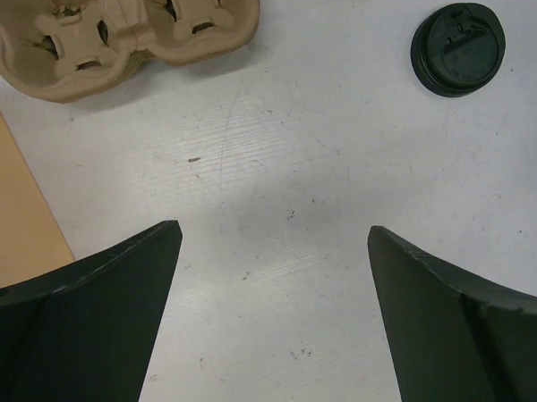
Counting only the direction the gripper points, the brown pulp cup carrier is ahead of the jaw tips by 22.0 cm.
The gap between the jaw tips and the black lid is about 30.6 cm.
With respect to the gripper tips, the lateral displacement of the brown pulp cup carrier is 18.0 cm to the left.
